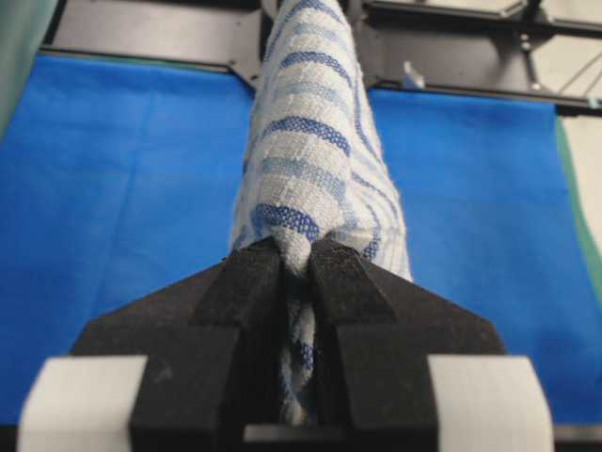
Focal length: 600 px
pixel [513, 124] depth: 0.788 m.
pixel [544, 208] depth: 0.709 m.
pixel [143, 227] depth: 0.654 m.
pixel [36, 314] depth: 0.099 m.
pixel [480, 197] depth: 0.712 m.
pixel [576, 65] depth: 0.877 m.
